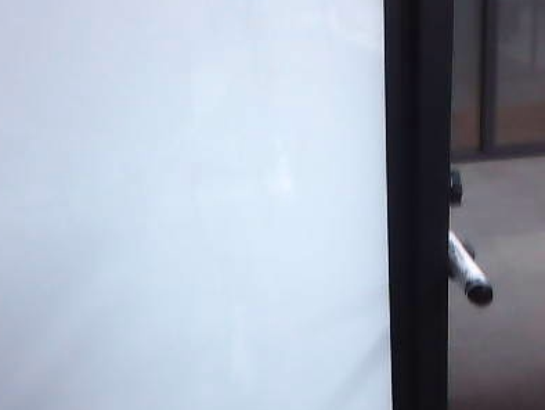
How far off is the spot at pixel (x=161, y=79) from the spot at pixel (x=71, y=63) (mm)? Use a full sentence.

Measured point to point, the spot at pixel (x=71, y=63) and the spot at pixel (x=161, y=79) are 52 millimetres apart.

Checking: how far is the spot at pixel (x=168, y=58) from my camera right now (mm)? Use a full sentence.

The spot at pixel (x=168, y=58) sits 376 millimetres from the camera.

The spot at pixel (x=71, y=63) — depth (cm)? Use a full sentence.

Seen from the camera, the spot at pixel (x=71, y=63) lies at a depth of 37.4 centimetres.

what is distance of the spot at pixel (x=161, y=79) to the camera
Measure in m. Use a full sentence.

The spot at pixel (x=161, y=79) has a depth from the camera of 0.380 metres.

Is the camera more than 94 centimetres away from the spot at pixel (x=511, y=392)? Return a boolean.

true

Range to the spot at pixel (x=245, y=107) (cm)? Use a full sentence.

The range from the camera to the spot at pixel (x=245, y=107) is 38.9 centimetres.

